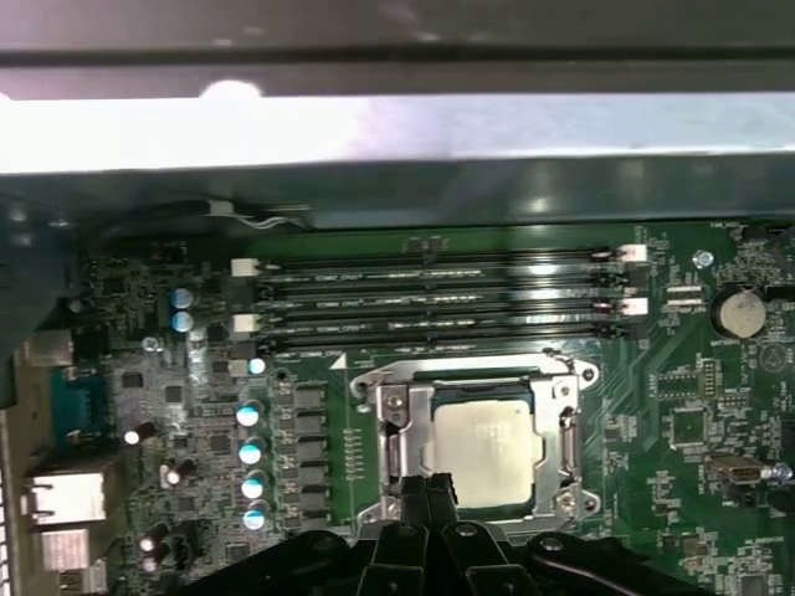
<question>Hey, how wide's the coin battery? (Unit: millimeters) Roughly is fine.</question>
<answer>23 mm</answer>
<question>Estimate the real-world distance between the cpu at x=487, y=451 and the coin battery at x=744, y=314. (Unit: millimeters) Roughly is fine.</question>
<answer>123 mm</answer>
